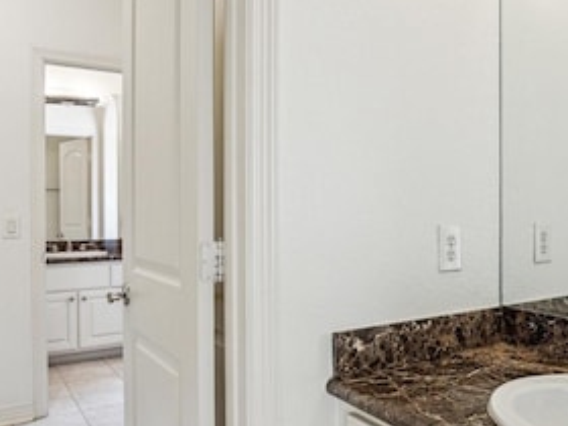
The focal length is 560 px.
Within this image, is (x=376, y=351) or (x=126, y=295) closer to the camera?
(x=376, y=351)

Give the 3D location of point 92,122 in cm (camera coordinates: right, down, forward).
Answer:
(-163, -80, 543)

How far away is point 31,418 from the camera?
3.42 m

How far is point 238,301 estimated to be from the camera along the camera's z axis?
1179mm

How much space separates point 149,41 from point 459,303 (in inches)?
44.3

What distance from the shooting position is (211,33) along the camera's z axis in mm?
1302

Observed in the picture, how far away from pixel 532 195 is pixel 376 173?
1.60ft

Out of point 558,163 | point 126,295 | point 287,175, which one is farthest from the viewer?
point 126,295

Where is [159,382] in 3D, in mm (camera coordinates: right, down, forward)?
(-313, 450, 1584)

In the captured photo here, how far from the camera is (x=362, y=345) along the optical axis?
3.98ft

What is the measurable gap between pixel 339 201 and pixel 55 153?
4.70 meters

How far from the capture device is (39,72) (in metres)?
3.41

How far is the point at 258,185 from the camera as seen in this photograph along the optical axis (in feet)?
3.74

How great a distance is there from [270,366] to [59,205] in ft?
15.4

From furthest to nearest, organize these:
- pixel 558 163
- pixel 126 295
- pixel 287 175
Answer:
pixel 126 295
pixel 558 163
pixel 287 175

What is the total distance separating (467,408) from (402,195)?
1.67 feet

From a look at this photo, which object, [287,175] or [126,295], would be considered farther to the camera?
[126,295]

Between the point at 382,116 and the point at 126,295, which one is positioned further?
the point at 126,295

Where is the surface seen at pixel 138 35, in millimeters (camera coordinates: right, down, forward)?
(-411, -528, 1799)

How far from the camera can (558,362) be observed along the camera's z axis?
1.22m

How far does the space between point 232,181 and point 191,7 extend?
45cm

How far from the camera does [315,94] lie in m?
1.18

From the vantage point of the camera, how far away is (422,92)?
1.32m
